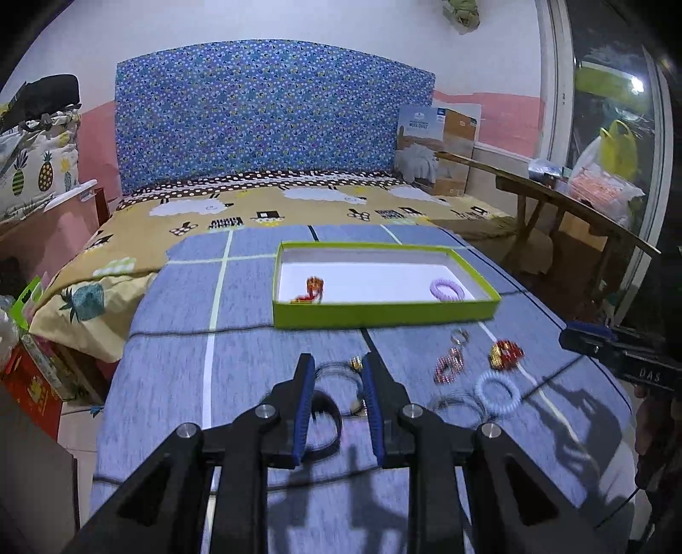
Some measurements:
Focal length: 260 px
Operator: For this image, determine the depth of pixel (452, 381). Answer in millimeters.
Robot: approximately 220 millimeters
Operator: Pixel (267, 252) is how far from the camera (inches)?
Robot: approximately 16.1 inches
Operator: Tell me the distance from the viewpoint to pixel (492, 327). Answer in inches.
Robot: approximately 11.6 inches
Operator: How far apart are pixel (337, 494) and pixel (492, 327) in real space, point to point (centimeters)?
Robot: approximately 27.0 centimeters
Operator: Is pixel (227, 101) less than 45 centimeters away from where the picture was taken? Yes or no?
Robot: no
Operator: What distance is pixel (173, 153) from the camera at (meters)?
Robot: approximately 1.043 meters
